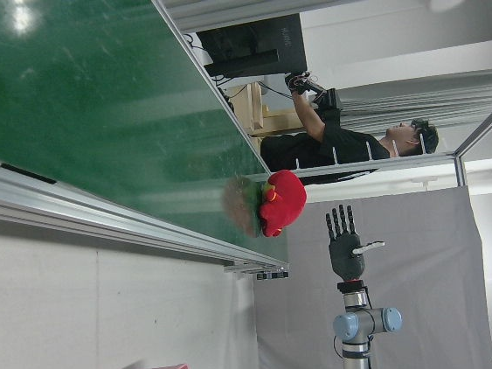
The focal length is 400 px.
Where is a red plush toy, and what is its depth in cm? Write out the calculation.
Position in the image: (279, 200)
Opposite edges: (263, 188), (294, 219)
Apparent span = sqrt((294 - 263)^2 + (219 - 188)^2) = 44 px
Physical span ≈ 11.5 cm
Distance = focal length * physical span / apparent span = 400 * 11.5 / 44 = 104.5 cm
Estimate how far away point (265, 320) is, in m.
1.757
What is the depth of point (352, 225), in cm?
142.7
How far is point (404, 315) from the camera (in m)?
1.628
